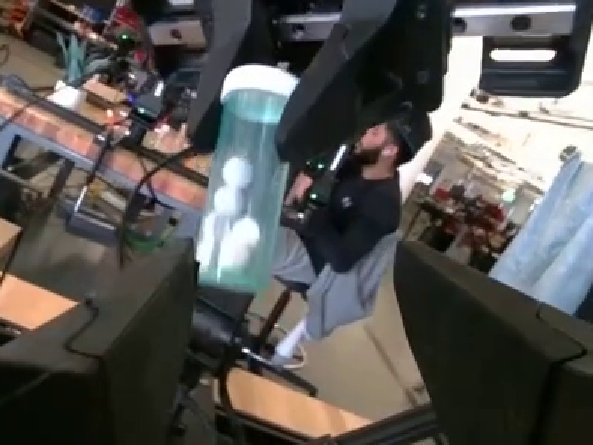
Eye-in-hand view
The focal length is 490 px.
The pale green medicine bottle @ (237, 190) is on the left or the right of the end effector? left
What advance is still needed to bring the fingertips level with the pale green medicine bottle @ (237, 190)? 35 millimetres
